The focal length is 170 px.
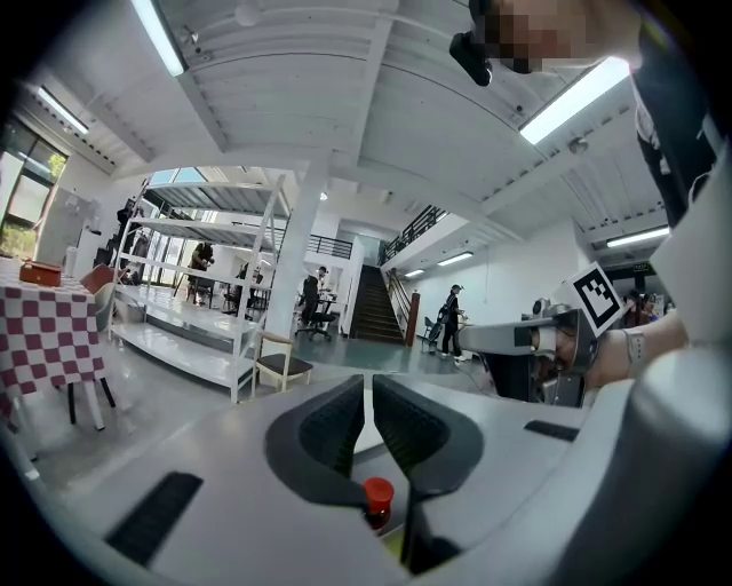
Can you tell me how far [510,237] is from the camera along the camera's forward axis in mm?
2816

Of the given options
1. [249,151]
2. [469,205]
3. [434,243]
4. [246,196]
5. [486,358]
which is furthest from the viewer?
[434,243]

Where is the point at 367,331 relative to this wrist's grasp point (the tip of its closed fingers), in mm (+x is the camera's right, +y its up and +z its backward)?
(42, -855, -3779)

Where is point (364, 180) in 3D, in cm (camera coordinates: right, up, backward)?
(-1.6, 143.5, -200.0)

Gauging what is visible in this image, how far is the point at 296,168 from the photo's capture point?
1932 millimetres

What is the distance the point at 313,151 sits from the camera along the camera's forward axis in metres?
1.801

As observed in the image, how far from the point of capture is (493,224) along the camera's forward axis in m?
2.333

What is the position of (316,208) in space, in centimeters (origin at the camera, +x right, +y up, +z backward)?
(-56.5, 95.2, -183.6)

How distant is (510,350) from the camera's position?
0.130 metres

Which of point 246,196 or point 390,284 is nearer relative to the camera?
point 246,196

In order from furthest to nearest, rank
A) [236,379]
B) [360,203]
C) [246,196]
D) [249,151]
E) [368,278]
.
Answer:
[360,203]
[368,278]
[249,151]
[246,196]
[236,379]

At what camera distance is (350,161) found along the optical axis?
1.863m

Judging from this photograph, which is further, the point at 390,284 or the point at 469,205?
the point at 390,284

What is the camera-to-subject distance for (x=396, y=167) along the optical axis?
2009mm

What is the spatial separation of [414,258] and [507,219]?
2.425 metres

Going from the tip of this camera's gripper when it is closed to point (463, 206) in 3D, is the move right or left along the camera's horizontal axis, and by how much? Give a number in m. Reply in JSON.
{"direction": "right", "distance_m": 1.436}

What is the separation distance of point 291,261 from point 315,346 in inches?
57.92

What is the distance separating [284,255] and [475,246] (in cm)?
409.0

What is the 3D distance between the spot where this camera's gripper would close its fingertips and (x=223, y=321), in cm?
184.6

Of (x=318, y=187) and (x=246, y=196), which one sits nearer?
(x=246, y=196)

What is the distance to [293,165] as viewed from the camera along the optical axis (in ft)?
6.150

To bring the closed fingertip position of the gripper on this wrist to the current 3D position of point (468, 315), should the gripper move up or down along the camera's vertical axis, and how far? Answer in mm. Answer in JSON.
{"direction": "down", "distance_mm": 506}

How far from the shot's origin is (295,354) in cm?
205.7

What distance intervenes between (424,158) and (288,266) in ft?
6.691

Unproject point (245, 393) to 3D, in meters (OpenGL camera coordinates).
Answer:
(-1.085, -0.918, -1.246)

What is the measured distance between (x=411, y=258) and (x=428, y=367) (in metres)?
2.945

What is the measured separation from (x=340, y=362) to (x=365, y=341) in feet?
4.806
